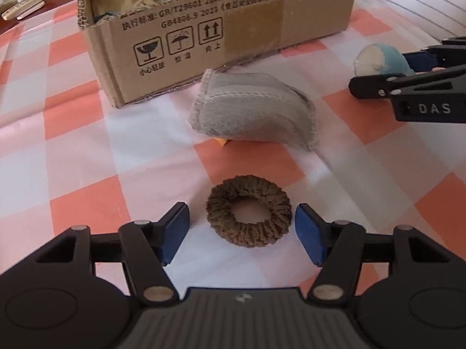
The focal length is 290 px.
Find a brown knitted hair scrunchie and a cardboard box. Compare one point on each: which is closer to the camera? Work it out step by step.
Brown knitted hair scrunchie: pixel (248, 211), depth ≈ 15.7 cm
Cardboard box: pixel (230, 35), depth ≈ 21.7 cm
Comparison: 15.7 < 21.7
Answer: brown knitted hair scrunchie
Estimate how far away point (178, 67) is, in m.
0.21
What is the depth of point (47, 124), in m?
0.20
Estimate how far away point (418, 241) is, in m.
0.08
